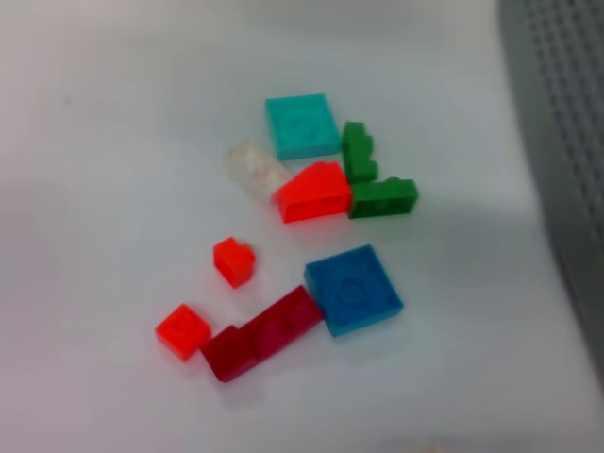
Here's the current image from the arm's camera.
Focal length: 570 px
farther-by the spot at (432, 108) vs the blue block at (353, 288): 7.6 cm
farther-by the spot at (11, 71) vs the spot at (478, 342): 4.2 cm
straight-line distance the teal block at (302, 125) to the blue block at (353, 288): 9.0 cm
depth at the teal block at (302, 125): 28.1 cm
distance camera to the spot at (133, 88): 29.3 cm
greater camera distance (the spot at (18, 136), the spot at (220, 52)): The spot at (220, 52)
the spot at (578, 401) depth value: 23.8 cm
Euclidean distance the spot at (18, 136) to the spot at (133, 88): 5.9 cm
